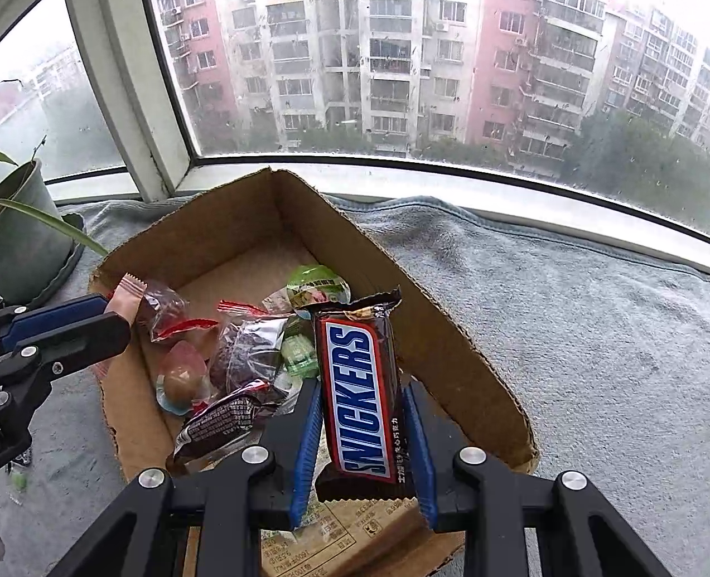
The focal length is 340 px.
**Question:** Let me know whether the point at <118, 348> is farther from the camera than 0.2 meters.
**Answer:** No

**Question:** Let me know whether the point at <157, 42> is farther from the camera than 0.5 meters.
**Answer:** No

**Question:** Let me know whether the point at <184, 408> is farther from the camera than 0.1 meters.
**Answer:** Yes

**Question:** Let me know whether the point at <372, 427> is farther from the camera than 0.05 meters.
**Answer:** Yes

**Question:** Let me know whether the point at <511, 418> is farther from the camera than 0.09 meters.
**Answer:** Yes

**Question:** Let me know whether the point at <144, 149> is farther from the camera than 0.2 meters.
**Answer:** Yes

